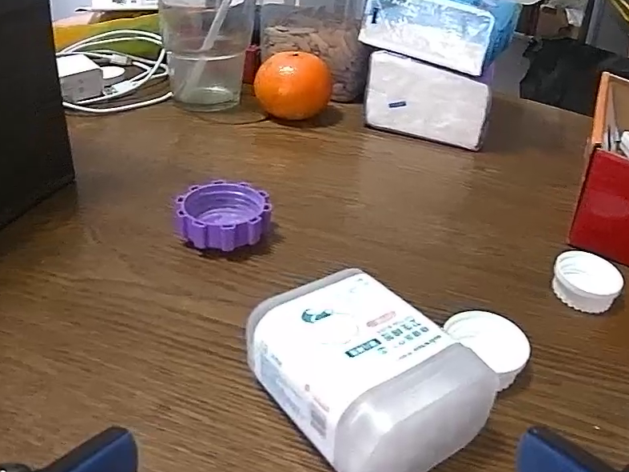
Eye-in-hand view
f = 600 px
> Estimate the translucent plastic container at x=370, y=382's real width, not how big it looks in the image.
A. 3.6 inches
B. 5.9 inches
A.
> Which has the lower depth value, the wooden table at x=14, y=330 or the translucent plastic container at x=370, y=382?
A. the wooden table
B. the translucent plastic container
B.
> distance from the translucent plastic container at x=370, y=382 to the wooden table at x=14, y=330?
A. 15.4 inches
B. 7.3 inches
B.
